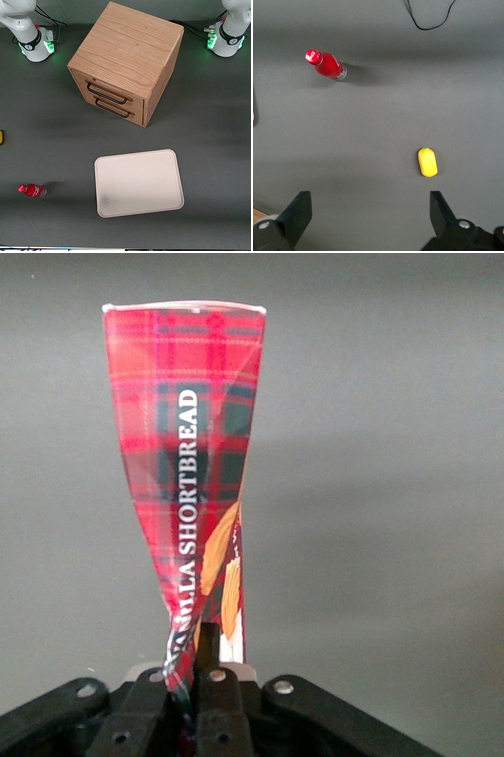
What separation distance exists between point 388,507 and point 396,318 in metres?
0.246

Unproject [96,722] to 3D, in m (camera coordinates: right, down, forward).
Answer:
(-0.040, 0.056, 0.101)

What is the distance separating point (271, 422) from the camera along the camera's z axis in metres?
0.546

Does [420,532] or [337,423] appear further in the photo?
[420,532]

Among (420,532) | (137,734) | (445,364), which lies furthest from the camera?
(420,532)

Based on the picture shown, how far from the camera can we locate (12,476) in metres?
0.534

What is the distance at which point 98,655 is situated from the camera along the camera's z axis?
0.604 metres

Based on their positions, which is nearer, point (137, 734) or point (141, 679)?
point (137, 734)

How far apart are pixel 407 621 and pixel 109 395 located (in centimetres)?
53.8

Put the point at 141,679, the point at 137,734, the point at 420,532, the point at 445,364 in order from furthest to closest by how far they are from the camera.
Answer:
the point at 420,532
the point at 445,364
the point at 141,679
the point at 137,734

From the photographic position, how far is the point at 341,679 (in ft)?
2.114

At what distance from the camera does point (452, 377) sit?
1.811ft

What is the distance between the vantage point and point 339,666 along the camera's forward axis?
639mm

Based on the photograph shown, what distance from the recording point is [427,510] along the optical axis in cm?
59.2

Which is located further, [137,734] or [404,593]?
[404,593]

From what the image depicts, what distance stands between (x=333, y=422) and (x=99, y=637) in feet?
1.517

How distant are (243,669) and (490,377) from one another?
1.874 ft

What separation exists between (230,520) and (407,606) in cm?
59.0

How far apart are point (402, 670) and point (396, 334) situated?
49.3 centimetres

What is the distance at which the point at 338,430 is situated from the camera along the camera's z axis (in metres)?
0.556

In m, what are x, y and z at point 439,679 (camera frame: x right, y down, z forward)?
(0.295, 0.276, 0.657)

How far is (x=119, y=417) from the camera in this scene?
9.8cm

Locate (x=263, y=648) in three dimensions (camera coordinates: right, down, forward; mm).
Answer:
(18, 219, 622)
